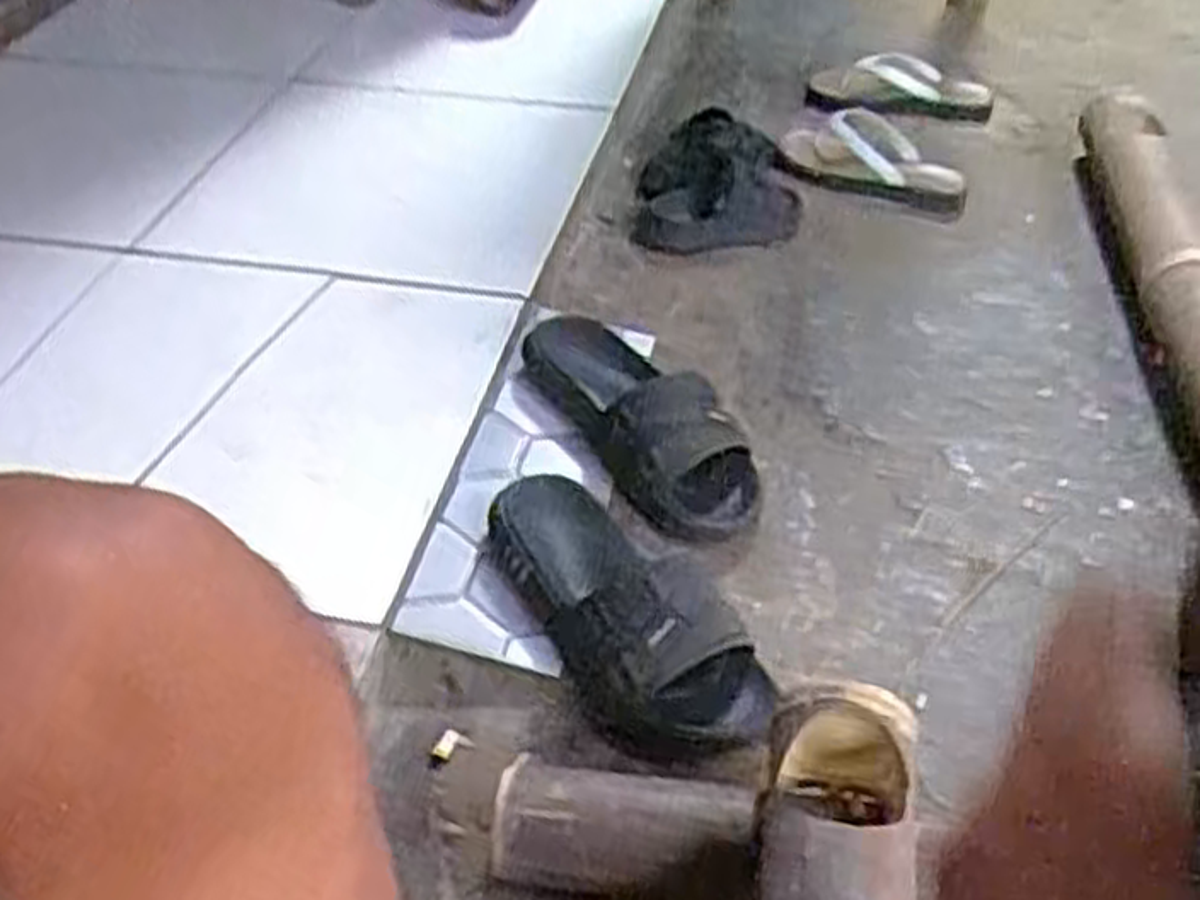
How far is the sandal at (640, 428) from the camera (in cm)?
103.3
